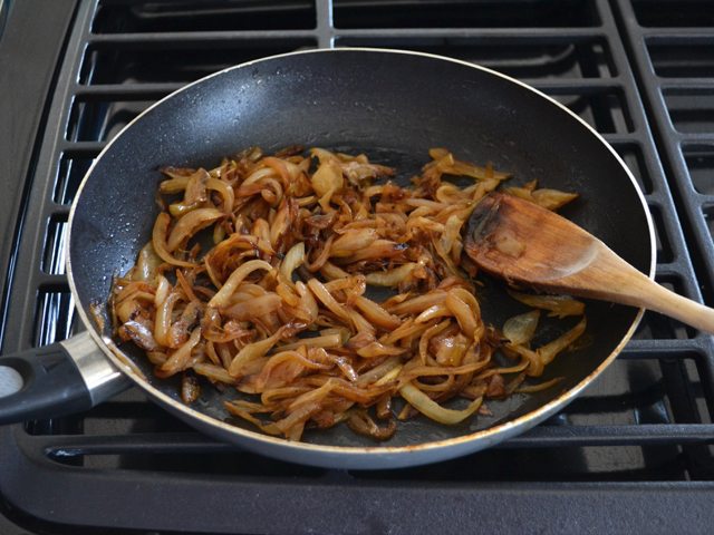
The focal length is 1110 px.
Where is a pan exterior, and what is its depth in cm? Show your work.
Pixel: (388, 134)
Opposite edges: (80, 192), (647, 214)
Size in the image = sqrt((647 - 80)**2 + (214 - 192)**2) = 567 px
True size ~ 30.4 cm
Distance = focal length * true size / size in the image = 1110 * 30.4 / 567 = 59.5 cm
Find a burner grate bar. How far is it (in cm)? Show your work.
Pixel: (368, 32)
Opposite edges: (87, 41), (605, 32)
Size in the image = sqrt((605 - 87)**2 + (41 - 32)**2) = 518 px
True size ~ 29.7 cm
Distance = focal length * true size / size in the image = 1110 * 29.7 / 518 = 63.6 cm
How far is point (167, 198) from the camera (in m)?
0.586
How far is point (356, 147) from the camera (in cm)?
62.5
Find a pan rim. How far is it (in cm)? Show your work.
Pixel: (378, 448)
Opposite edges: (75, 301), (642, 310)
Size in the image = sqrt((642 - 75)**2 + (310 - 301)**2) = 567 px
True size ~ 23.2 cm
Distance = focal length * true size / size in the image = 1110 * 23.2 / 567 = 45.4 cm
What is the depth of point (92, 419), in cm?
51.8
